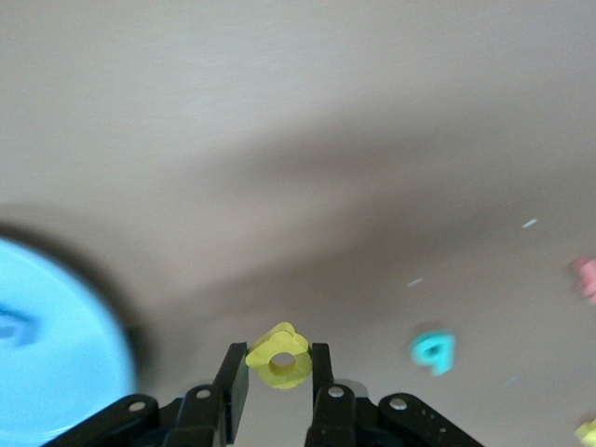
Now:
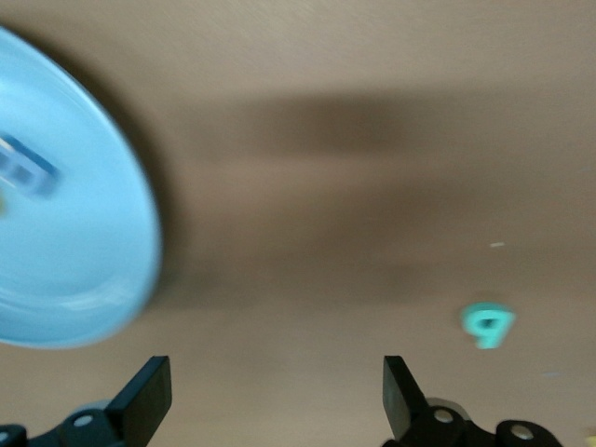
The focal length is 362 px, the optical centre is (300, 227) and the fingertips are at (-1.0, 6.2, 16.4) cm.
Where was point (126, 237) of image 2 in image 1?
[100, 358]
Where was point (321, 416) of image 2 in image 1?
out of view
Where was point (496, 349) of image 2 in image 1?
[450, 371]
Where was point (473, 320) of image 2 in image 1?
[420, 352]
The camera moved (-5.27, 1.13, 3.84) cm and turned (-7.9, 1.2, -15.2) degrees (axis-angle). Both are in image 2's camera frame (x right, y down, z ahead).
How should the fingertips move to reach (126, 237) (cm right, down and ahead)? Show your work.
Match in image 1: (100, 358)
Lens distortion: small
Corrected for the turn = (100, 358) rotated by (7.9, -1.2, 15.2) degrees = (76, 250)
Parallax in x = 76 - 126 = -50 px
Pixels from centre = 76 - 300 = -224 px
Depth = (focal length · move right - pixels from centre · move ahead) / parallax = (362 · (-5.27) - (-224) · 3.84) / (-50) = (-1907.74 - (-860.16)) / (-50) = -1047.58 / (-50) = 21.0 cm
Right of the camera = (x - centre x) · depth / focal length = (126 - 300) · 21.0 / 362 = -10.1 cm
Down from the camera = (y - centre y) · depth / focal length = (237 - 227) · 21.0 / 362 = 0.6 cm
Offset = (right, down, depth) - fingertips = (-10.1, 0.6, 21.0) - (-1.0, 6.2, 16.4) = (-9.1, -5.6, 4.6) cm
Would the fingertips close on that exact spot? no
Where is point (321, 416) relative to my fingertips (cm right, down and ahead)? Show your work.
Match in image 1: out of view, so can't triangulate
Depth by eye ≈ 28.4 cm
Right of the camera ≈ 1.7 cm
Down from the camera ≈ 15.0 cm
Offset = (right, down, depth) - fingertips = (1.7, 15.0, 28.4) - (-1.0, 6.2, 16.4) = (2.7, 8.8, 12.0) cm
Would the fingertips close on that exact spot? no
